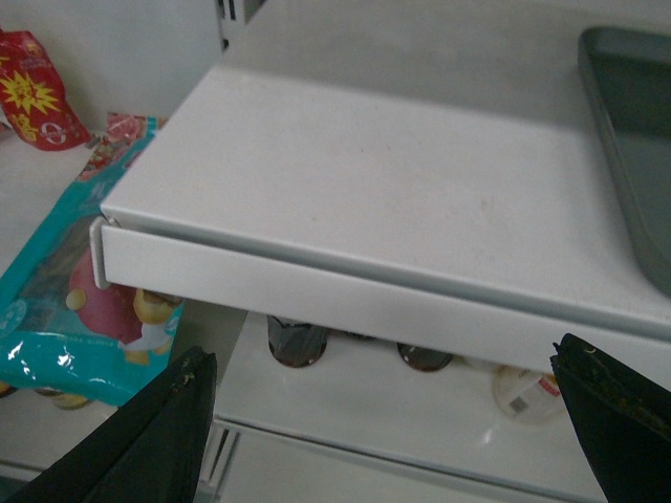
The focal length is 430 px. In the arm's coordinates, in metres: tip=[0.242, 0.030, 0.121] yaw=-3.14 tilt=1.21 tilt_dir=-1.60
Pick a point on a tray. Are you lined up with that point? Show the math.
Tray: pixel (640, 152)
Spot straight below the gripper: (356, 429)
Offset right in the image: about 0.179 m
Offset up in the image: about 0.164 m
Image right, in the arm's axes = (cos(yaw), sin(yaw)) = (cos(-3.14), sin(-3.14)) = (-1.000, -0.002)
Image up, in the arm's axes = (-sin(yaw), cos(yaw)) = (0.002, -1.000)
Move = offset right * image right + offset up * image up = 0.179 * (-1.000, -0.002) + 0.164 * (0.002, -1.000) = (-0.179, -0.164) m
Target = tip + move = (0.242, 0.030) + (-0.179, -0.164) = (0.063, -0.134) m
Distance to move = sqrt((-0.179)^2 + (-0.164)^2) = 0.243 m
Lined up (within 0.02 m)? 0.243 >= 0.02, so no
